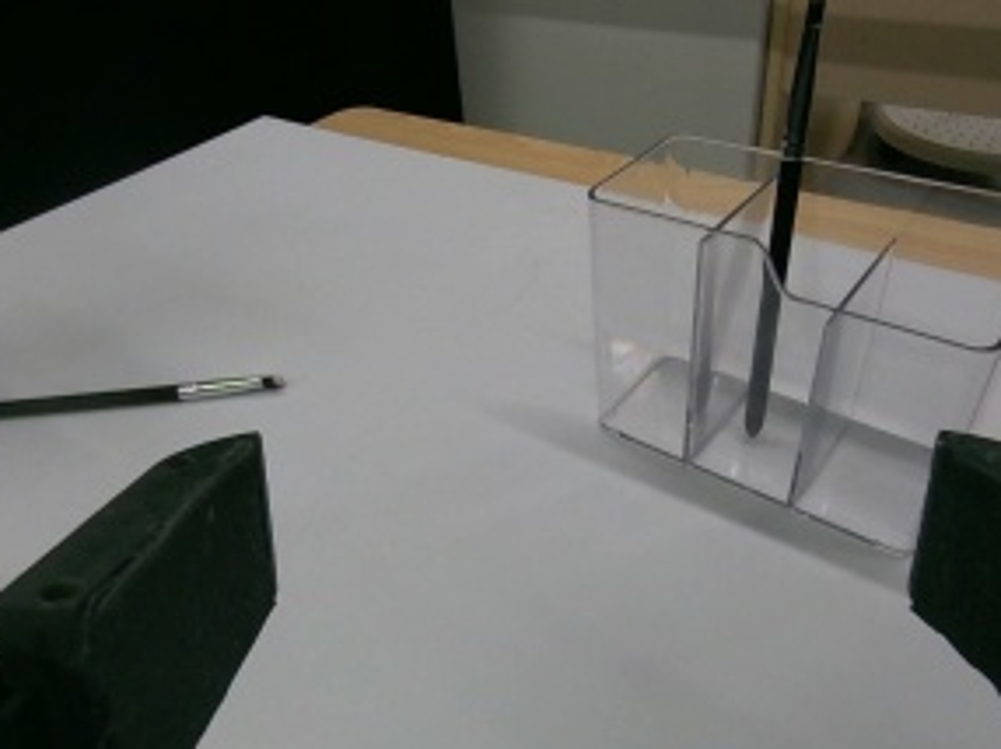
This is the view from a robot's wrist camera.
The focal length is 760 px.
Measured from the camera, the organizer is 9.7 inches away.
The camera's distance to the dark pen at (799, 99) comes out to 9.5 inches.
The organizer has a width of 4.8 inches.
